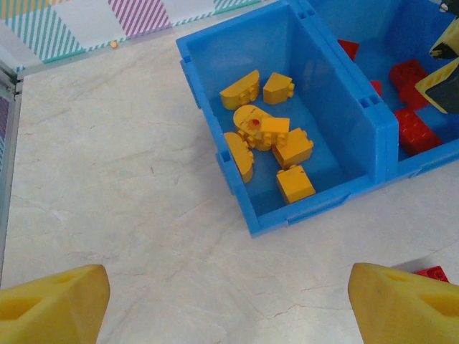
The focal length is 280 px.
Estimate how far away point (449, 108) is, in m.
0.261
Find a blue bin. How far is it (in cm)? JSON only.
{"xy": [287, 37], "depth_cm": 36.5}
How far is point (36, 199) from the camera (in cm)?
41.0
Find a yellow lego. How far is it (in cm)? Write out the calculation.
Position in the image: (244, 91)
Edge pixels: (223, 104), (259, 82)
Apparent span = sqrt((259 - 223)**2 + (104 - 82)**2) = 42 px
True span ~ 6.0 cm
Depth = focal length * true span / apparent span = 280 * 6.0 / 42 = 40.0 cm
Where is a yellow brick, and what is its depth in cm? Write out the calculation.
Position in the image: (294, 183)
Edge pixels: (280, 189), (308, 177)
Apparent span = sqrt((308 - 280)**2 + (189 - 177)**2) = 30 px
True span ~ 3.5 cm
Depth = focal length * true span / apparent span = 280 * 3.5 / 30 = 32.7 cm
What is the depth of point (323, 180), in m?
0.355
